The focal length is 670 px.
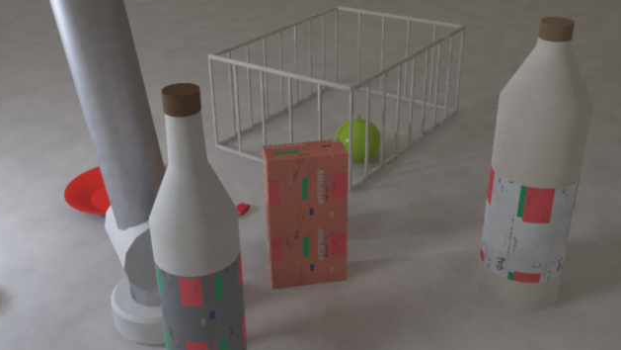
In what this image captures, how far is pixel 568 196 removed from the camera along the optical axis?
0.680 metres

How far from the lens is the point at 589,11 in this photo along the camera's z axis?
6.076ft

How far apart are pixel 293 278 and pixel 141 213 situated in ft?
0.701

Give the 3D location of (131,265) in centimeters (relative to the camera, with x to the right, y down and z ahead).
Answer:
(-17.4, 8.8, 64.6)

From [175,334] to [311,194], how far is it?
21.9cm

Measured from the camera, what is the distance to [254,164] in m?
1.060

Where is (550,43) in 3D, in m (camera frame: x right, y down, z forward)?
(0.225, -0.124, 0.630)

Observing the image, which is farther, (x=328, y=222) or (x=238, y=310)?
(x=328, y=222)

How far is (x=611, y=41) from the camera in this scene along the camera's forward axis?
1.608 meters

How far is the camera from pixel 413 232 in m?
0.882

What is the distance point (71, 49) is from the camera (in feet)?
1.836

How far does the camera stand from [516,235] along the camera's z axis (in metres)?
0.701

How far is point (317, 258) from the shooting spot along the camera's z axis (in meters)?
0.770

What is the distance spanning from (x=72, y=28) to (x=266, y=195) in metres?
0.288

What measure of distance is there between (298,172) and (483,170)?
42.4cm
